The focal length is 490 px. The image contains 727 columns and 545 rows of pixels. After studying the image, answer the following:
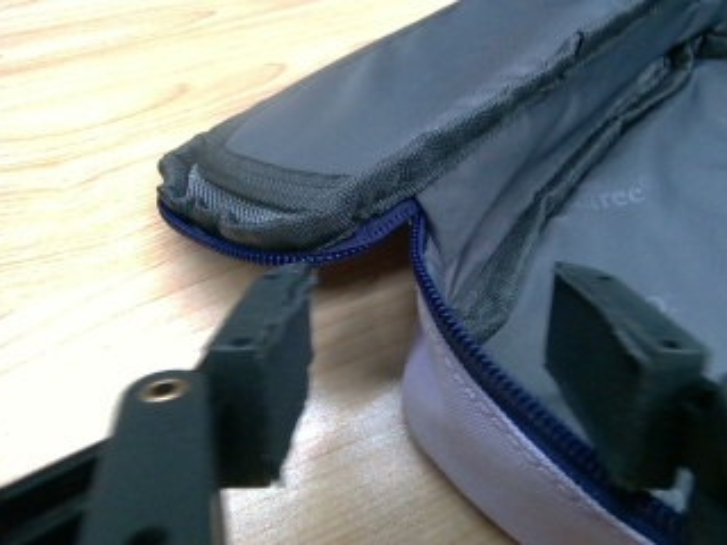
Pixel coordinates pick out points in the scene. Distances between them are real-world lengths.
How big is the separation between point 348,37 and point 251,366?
0.208m

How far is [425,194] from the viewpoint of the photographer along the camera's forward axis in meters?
0.111

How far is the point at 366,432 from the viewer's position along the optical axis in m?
0.122

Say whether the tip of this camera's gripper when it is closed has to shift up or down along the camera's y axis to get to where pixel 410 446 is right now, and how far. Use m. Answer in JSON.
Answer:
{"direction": "down", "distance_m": 0.035}

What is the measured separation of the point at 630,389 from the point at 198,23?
0.256m

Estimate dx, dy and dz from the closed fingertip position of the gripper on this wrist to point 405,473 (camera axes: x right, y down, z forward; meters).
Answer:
(-0.004, 0.040, 0.002)

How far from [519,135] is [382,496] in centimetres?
9.7

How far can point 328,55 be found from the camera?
22.7cm

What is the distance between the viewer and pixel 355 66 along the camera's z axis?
0.151 metres

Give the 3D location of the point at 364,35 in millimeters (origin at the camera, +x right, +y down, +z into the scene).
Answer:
(1, -114, 237)

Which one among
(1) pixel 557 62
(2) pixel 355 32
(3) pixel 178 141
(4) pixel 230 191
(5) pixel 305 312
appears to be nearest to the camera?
(5) pixel 305 312

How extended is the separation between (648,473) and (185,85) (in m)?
0.217

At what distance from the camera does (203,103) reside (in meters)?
0.206

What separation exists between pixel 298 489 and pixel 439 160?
0.083 metres

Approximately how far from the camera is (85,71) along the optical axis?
22.3 centimetres

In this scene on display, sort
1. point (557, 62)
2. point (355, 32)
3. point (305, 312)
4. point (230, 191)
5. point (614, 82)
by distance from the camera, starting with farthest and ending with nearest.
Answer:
1. point (355, 32)
2. point (614, 82)
3. point (557, 62)
4. point (230, 191)
5. point (305, 312)

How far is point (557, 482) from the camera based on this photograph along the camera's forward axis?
0.074 m

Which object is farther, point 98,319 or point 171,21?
point 171,21

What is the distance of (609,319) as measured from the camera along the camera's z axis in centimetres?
7.4

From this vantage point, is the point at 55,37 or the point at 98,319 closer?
the point at 98,319

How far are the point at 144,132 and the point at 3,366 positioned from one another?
0.100 metres

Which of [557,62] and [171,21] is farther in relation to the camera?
[171,21]

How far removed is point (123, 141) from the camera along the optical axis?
192 millimetres

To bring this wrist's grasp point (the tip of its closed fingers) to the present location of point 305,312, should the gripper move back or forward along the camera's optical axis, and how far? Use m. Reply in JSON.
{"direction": "back", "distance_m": 0.024}

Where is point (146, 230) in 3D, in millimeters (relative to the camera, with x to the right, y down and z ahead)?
(-71, -14, 164)

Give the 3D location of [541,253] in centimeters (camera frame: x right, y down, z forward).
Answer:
(5.1, -0.5, 13.8)

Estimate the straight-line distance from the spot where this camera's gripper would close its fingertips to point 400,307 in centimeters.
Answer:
3.0
